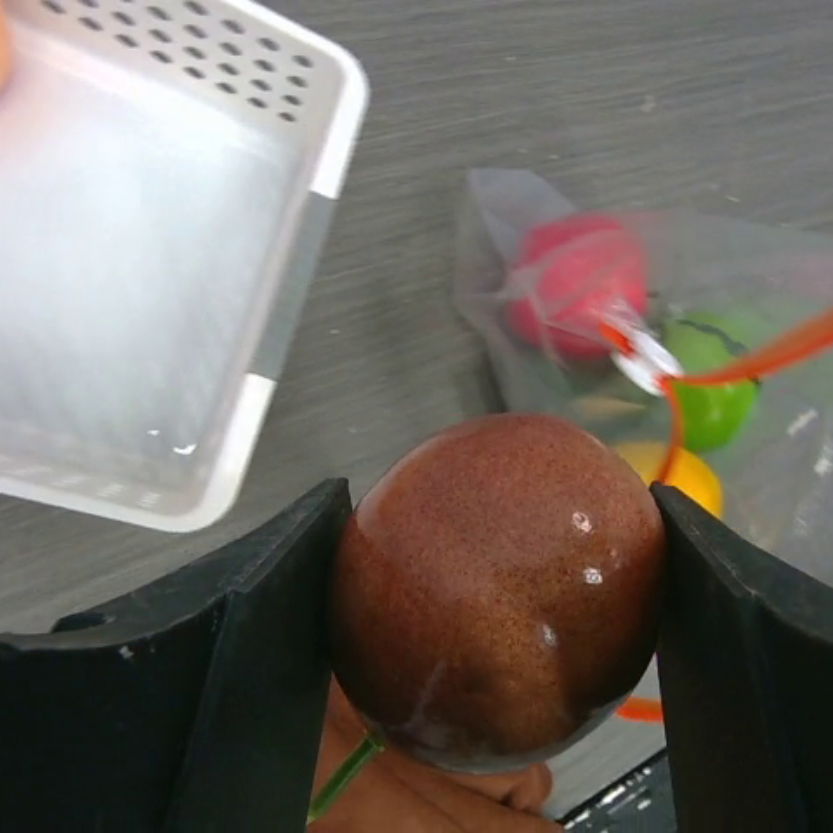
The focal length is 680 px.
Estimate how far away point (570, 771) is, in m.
0.396
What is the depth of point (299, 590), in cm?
10.8
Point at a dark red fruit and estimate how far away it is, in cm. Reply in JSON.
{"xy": [498, 599], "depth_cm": 10.0}
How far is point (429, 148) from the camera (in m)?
0.389
